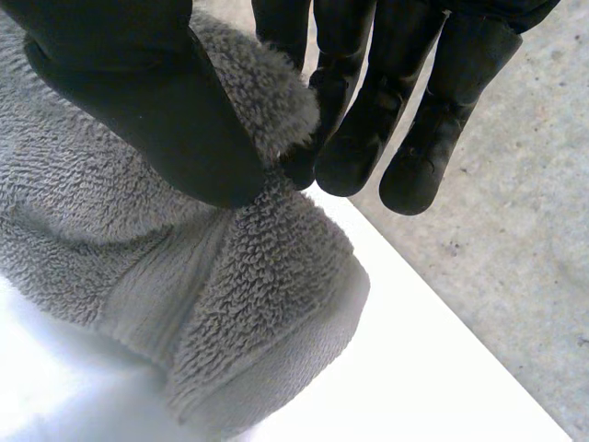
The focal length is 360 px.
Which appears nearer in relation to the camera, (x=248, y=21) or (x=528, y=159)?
(x=528, y=159)

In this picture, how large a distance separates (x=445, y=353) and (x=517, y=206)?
0.239 metres

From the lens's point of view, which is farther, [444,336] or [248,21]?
[248,21]

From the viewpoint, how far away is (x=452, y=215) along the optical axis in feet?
1.863

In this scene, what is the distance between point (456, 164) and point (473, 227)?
10.1 cm

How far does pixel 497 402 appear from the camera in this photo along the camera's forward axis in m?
0.435

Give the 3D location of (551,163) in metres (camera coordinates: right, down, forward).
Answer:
(0.359, -0.075, 0.494)

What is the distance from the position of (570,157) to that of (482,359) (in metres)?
0.302

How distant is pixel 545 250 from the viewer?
0.504m

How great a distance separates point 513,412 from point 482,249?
220 millimetres

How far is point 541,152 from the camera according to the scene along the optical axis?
1.641 feet

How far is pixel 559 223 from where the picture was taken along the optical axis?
49.4 centimetres

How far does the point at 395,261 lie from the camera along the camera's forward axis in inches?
22.65

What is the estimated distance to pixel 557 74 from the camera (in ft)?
1.592

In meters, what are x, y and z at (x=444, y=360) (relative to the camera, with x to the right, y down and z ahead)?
(0.182, 0.170, 0.429)

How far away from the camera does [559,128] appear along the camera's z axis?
0.488m

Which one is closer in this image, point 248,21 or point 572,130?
point 572,130

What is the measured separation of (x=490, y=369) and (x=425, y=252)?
18.9 cm

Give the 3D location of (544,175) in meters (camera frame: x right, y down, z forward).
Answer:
(0.352, -0.059, 0.500)

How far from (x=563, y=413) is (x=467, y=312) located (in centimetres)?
17.5

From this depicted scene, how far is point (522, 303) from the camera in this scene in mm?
523
